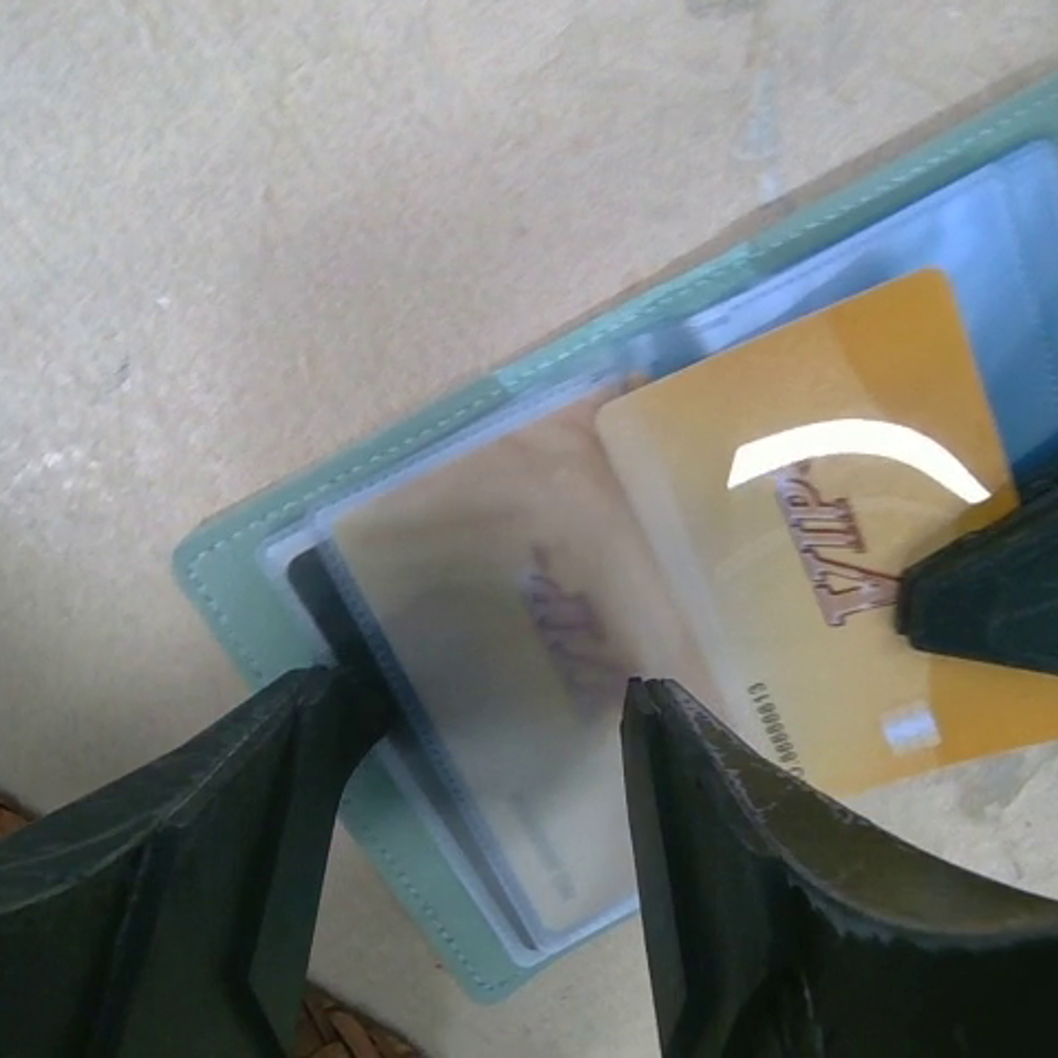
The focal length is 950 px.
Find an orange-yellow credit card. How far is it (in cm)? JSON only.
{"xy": [807, 457], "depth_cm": 14.7}
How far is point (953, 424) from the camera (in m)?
0.143
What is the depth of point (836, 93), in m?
0.143
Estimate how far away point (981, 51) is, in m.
0.144
